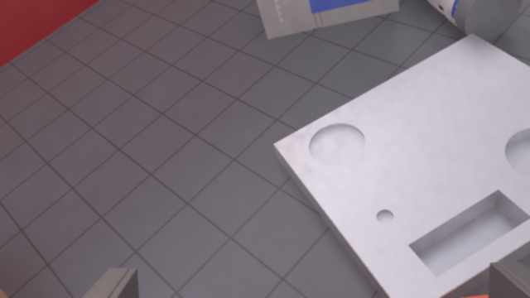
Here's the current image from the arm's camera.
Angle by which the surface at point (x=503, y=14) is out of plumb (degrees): 0 degrees
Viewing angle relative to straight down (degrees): 44 degrees
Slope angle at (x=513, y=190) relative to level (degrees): 0 degrees
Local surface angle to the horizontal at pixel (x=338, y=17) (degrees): 90 degrees
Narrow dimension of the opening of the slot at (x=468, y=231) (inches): 1 in
